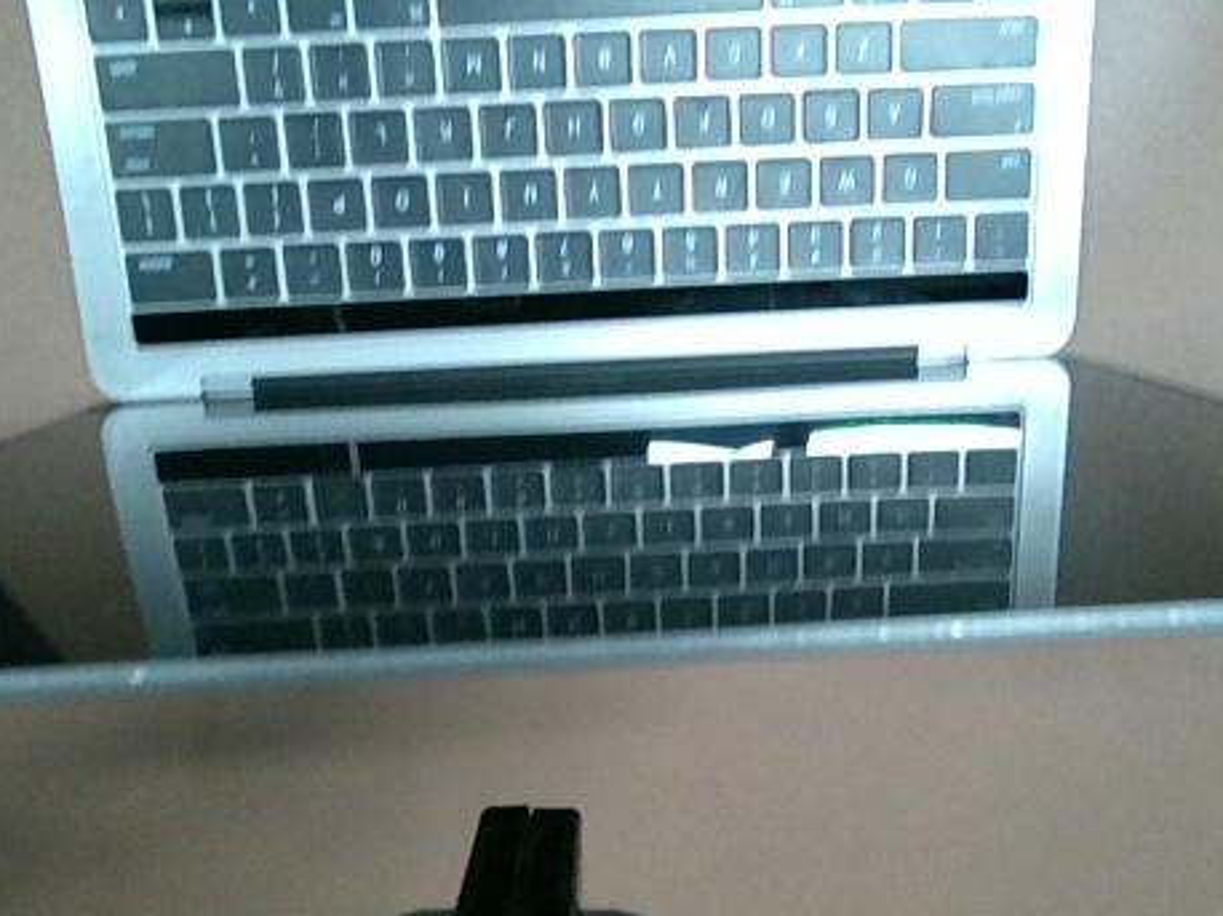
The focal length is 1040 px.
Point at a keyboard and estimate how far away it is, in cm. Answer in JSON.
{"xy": [340, 140], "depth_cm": 30.0}
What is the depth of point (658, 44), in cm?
29.5
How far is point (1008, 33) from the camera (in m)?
0.30
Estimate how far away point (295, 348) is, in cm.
31.5
